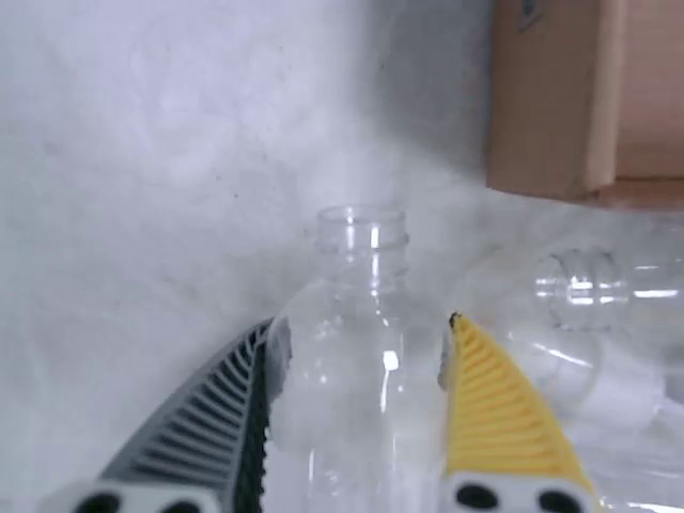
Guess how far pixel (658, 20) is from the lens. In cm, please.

~12.5 centimetres

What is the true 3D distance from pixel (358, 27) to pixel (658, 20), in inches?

~3.1 inches

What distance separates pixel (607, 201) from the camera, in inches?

~3.2 inches

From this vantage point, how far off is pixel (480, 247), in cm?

~13.2 centimetres

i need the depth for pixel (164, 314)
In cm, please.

~13.1 centimetres

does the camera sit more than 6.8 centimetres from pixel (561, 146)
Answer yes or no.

yes

